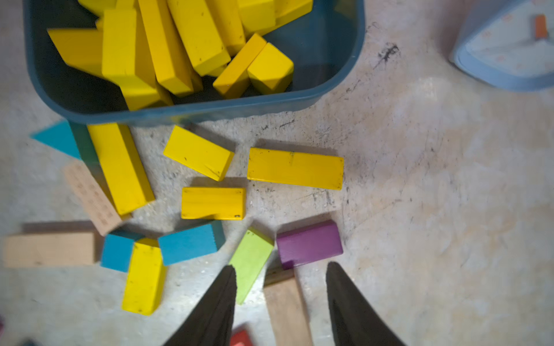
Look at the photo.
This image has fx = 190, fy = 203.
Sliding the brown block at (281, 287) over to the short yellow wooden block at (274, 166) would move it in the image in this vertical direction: up.
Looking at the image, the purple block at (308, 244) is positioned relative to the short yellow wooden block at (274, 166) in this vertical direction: down.
